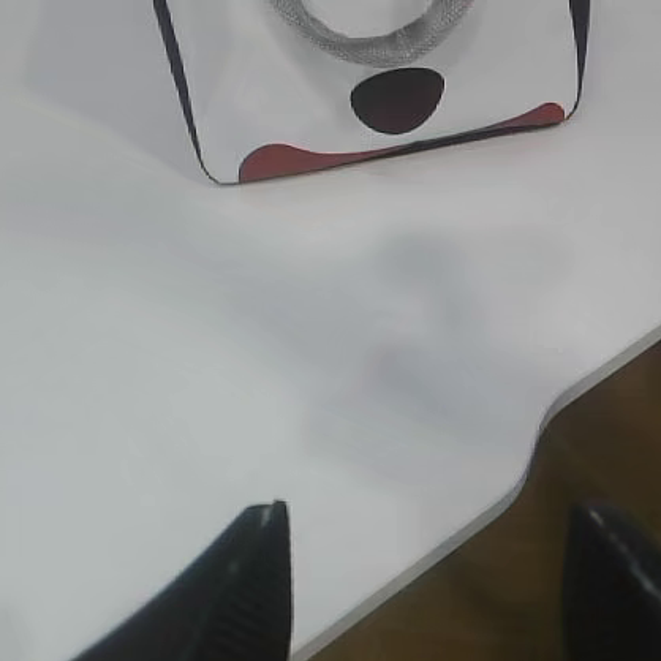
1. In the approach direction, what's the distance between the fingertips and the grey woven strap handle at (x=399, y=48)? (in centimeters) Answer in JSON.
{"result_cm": 29.3}
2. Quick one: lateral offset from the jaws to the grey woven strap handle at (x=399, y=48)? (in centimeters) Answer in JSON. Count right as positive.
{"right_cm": -1.0}
